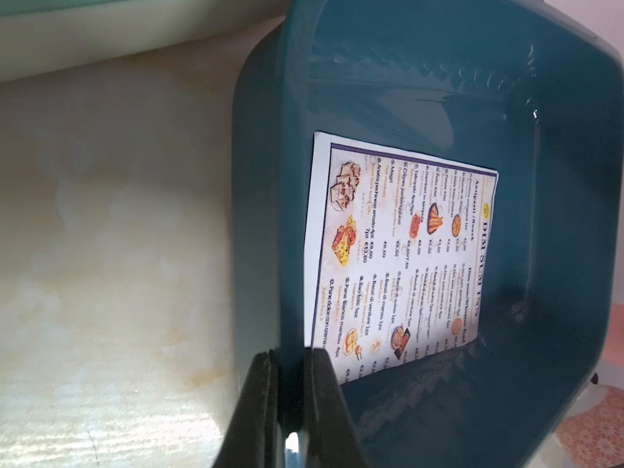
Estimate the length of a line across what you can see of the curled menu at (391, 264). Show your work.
Actual span ≈ 13.6 cm
Opposite edges: (377, 371), (406, 151)
Apparent span = √((406 - 377)² + (371 - 151)²) = 222 px
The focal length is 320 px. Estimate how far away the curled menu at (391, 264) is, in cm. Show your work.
Distance = focal length × actual span / apparent span = 320 × 13.6 / 222 = 19.6 cm
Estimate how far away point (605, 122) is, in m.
0.265
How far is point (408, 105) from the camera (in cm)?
20.2
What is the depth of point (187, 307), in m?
0.142
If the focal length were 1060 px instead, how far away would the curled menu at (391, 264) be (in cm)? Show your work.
Distance = focal length × actual span / apparent span = 1060 × 13.6 / 222 = 64.9 cm
